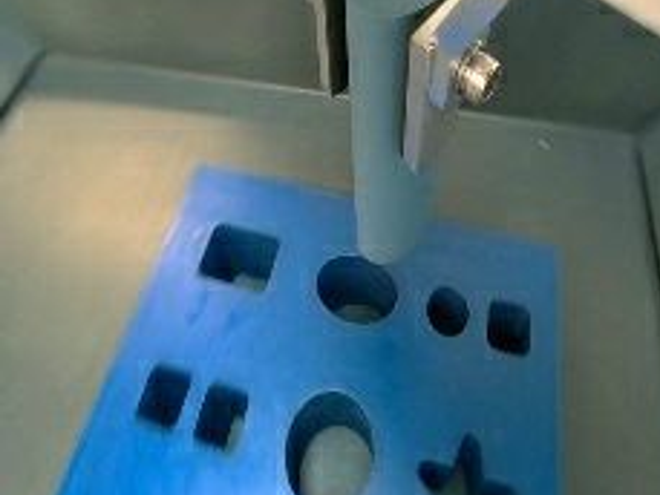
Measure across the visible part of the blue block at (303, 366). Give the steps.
Real span: about 23.4 cm
Edges: (113, 366), (557, 366)
Span in pixels = 557 - 113 = 444 px
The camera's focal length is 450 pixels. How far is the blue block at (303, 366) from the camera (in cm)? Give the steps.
Distance = focal length * real span / span in pixels = 450 * 23.4 / 444 = 23.7 cm
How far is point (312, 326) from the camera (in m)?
0.25
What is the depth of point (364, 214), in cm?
17.7
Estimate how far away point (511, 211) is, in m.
0.34
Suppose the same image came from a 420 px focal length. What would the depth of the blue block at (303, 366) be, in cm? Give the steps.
Distance = focal length * real span / span in pixels = 420 * 23.4 / 444 = 22.1 cm
